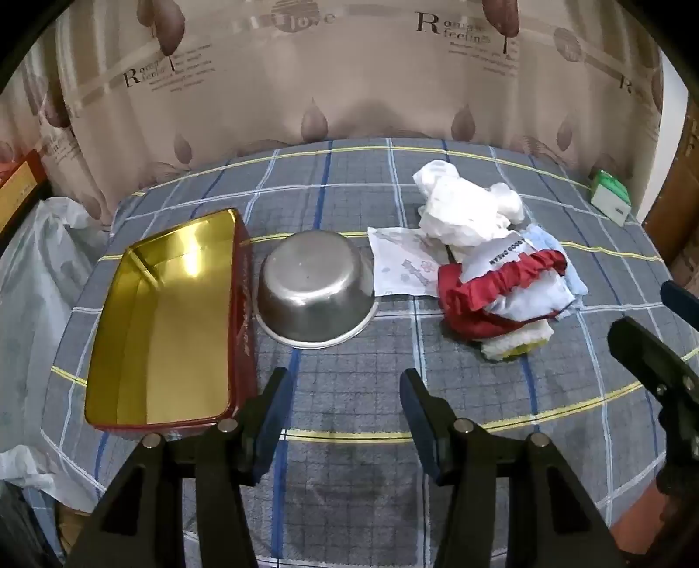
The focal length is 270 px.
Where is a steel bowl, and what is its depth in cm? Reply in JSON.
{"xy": [316, 298], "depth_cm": 21.3}
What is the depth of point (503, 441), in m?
0.07
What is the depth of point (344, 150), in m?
0.42
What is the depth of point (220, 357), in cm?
22.9
